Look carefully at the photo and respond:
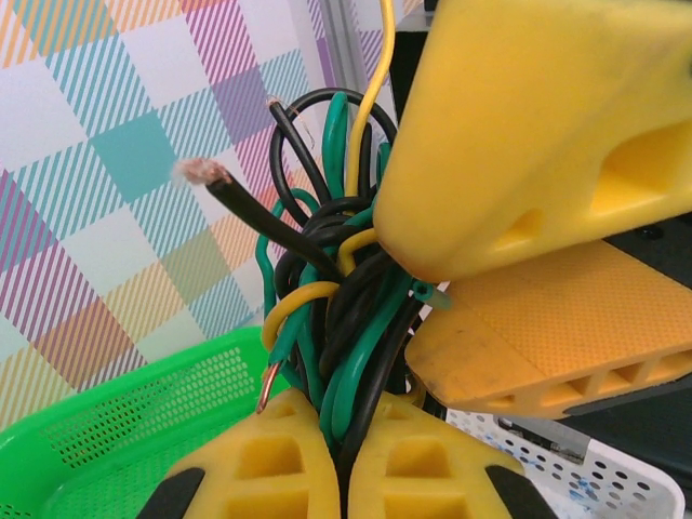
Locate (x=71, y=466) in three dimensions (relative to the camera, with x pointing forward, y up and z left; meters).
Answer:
(0.515, -0.252, 0.329)

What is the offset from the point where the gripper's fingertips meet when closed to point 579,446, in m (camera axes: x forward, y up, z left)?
(0.256, -0.118, -0.198)

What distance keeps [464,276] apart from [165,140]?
22.57 inches

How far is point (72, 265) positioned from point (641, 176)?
0.576 meters

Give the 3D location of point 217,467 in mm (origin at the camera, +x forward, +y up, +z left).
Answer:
(63, -31, 18)

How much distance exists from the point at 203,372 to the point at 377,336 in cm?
50.2

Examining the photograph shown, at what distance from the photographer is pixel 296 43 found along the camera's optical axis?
0.664 m

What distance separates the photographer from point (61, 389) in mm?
527

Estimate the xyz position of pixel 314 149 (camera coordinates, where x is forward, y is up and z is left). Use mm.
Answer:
(748, 196, 45)

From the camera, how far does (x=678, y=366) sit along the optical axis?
0.086 metres

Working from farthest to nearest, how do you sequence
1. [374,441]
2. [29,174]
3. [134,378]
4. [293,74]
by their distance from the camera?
[293,74] → [134,378] → [29,174] → [374,441]

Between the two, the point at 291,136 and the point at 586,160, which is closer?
the point at 586,160

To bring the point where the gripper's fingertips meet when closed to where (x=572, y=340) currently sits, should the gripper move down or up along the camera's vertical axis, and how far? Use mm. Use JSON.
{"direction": "up", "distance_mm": 20}

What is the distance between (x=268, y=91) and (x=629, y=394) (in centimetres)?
65.0

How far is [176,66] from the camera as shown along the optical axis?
0.536 metres

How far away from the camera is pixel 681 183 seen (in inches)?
1.85

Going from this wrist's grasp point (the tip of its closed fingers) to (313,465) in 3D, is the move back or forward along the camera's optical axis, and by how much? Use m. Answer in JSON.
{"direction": "back", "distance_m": 0.029}

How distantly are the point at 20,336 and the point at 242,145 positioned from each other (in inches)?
14.77

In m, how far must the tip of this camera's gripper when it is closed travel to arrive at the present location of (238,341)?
0.454

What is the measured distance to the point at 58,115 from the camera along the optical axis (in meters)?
0.456

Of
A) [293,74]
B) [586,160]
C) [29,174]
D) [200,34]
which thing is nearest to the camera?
[586,160]

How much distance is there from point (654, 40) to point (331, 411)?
65mm

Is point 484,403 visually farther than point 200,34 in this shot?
No

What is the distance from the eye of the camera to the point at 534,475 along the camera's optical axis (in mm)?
407

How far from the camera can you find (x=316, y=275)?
0.081m

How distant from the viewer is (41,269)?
1.573 ft

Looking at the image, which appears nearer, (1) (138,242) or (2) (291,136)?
(2) (291,136)
